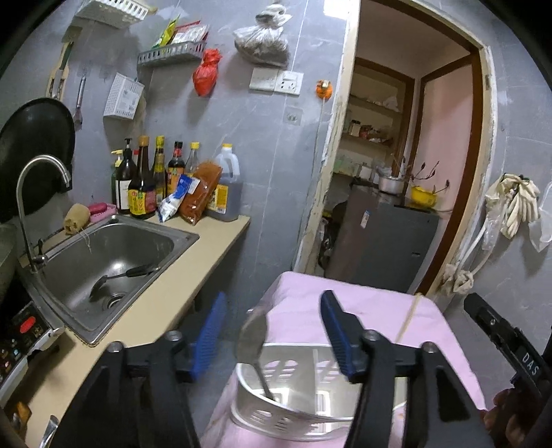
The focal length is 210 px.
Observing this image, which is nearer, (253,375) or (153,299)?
(253,375)

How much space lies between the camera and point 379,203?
3.393 feet

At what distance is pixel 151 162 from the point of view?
70.2cm

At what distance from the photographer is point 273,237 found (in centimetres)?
80.5

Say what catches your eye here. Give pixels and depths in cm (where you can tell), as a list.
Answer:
- metal spoon (253, 339)
- steel sink (145, 237): 56.3 cm
- bench (193, 272): 43.1 cm
- ladle (120, 275)
- white utensil holder (276, 416): 12.7 cm

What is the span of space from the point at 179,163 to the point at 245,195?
0.276 meters

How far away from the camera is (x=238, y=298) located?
3.111ft

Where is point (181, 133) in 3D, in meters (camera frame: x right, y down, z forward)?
(-0.347, -0.408, 0.682)

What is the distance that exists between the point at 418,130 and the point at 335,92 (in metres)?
1.419

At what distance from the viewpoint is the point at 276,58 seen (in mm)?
496

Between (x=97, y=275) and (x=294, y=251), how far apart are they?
0.712 m

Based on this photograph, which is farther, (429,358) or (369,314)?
(369,314)

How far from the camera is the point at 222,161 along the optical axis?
0.639 metres

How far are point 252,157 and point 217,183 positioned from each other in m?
0.157

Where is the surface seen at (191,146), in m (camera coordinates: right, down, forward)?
(-0.290, -0.335, 0.665)

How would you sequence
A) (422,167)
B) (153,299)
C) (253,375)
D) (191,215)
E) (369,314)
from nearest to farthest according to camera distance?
(253,375) < (153,299) < (369,314) < (191,215) < (422,167)

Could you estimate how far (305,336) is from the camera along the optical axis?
327 millimetres

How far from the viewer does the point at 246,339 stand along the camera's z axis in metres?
0.131
